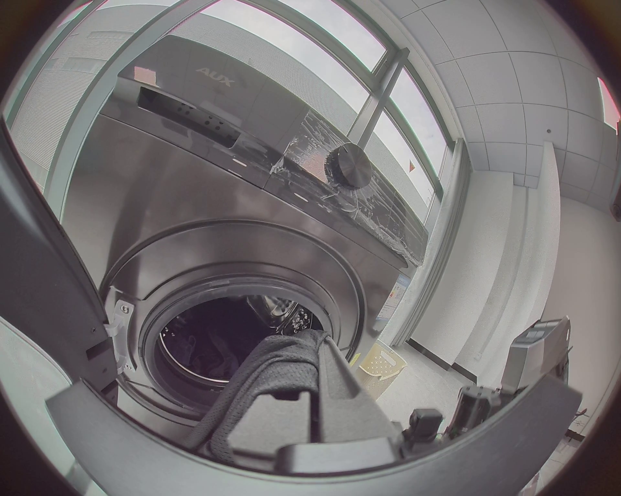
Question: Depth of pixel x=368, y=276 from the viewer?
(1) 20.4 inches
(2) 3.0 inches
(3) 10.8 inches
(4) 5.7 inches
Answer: 3

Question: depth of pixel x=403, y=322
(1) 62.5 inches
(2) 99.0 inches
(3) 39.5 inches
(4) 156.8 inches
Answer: 1

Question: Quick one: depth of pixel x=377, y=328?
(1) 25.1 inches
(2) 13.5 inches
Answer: 2

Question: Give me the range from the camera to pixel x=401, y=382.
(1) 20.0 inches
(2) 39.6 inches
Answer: 2

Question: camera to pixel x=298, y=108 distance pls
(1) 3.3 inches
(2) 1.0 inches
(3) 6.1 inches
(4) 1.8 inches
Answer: 3

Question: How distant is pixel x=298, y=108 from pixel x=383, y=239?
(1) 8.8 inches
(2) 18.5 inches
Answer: 1

